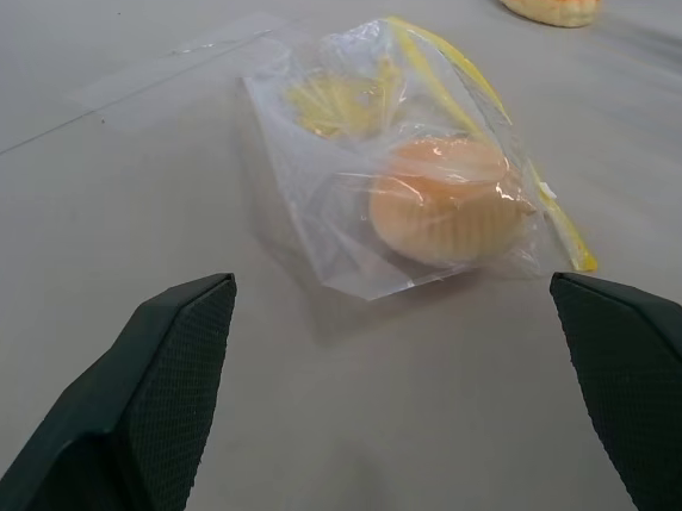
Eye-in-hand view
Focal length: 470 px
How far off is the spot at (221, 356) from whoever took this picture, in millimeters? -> Roughly 93 mm.
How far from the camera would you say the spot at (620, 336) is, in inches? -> It's 3.0 in away.
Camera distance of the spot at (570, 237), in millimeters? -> Looks like 206 mm.
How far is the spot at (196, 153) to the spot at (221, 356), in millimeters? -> 178 mm
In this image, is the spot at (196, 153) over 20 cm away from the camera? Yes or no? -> yes
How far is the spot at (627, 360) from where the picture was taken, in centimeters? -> The spot at (627, 360) sits about 7.4 cm away.
